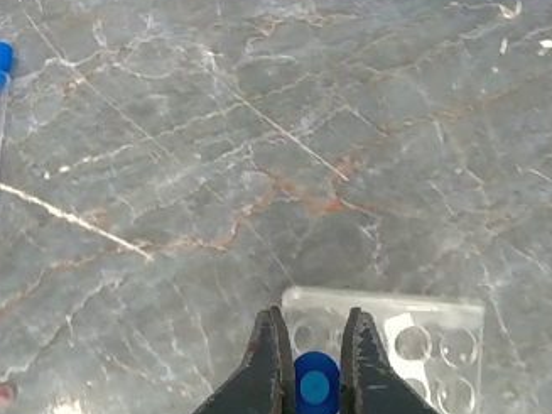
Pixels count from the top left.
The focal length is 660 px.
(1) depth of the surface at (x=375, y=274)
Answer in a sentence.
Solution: The estimated depth of the surface at (x=375, y=274) from the camera is 11.1 inches.
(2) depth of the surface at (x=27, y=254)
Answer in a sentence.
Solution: The estimated depth of the surface at (x=27, y=254) from the camera is 10.6 inches.
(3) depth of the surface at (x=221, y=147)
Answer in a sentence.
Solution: The estimated depth of the surface at (x=221, y=147) from the camera is 11.2 inches.
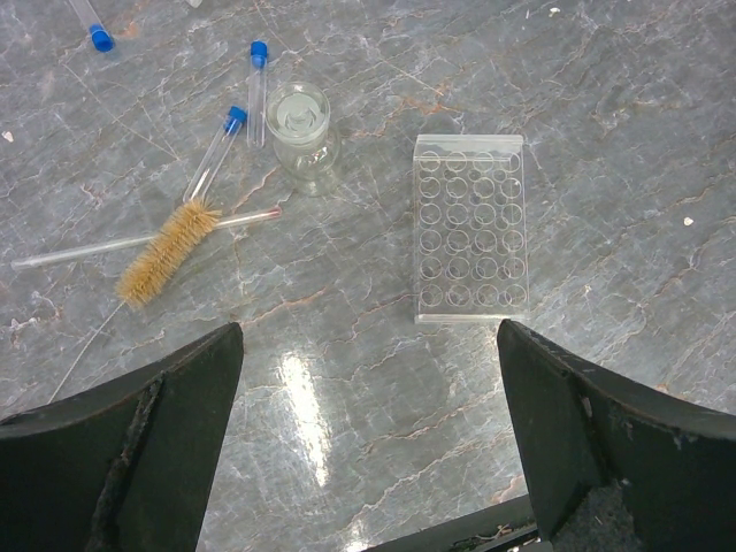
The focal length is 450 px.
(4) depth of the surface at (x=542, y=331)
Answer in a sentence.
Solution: The estimated depth of the surface at (x=542, y=331) from the camera is 13.1 inches.
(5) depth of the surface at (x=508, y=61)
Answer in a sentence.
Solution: The estimated depth of the surface at (x=508, y=61) from the camera is 14.3 inches.
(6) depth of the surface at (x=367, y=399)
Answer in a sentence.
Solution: The estimated depth of the surface at (x=367, y=399) from the camera is 12.8 inches.
